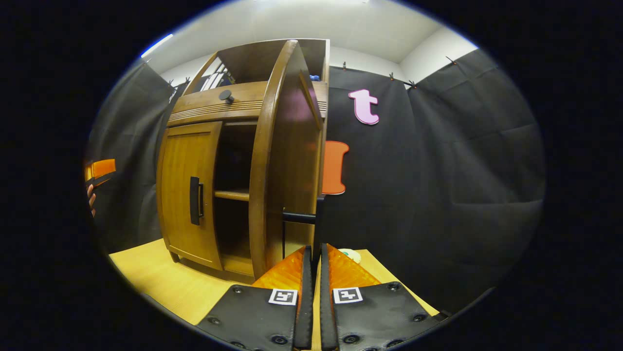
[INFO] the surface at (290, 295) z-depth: 5.6 cm
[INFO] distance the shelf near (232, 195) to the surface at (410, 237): 101.8 cm
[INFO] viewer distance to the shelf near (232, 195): 38.7 cm
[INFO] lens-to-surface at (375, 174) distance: 83.5 cm
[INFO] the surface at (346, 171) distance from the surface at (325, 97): 53.2 cm
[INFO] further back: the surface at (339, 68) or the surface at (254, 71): the surface at (339, 68)
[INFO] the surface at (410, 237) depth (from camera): 80.0 cm
